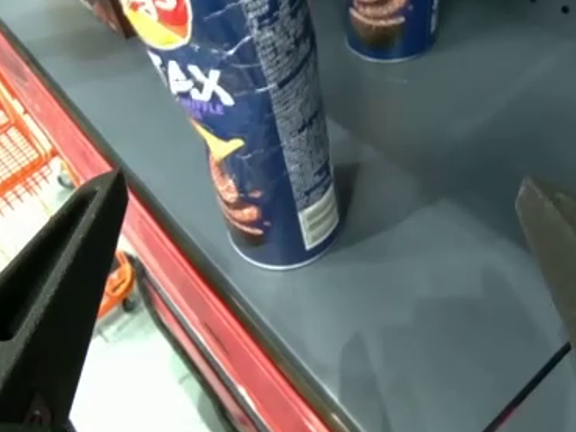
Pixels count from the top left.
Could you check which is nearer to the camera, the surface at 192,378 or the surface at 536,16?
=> The surface at 536,16
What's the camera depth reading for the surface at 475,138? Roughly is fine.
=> 31 centimeters
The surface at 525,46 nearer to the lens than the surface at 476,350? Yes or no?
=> No
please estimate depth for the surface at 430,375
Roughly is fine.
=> 24 centimeters
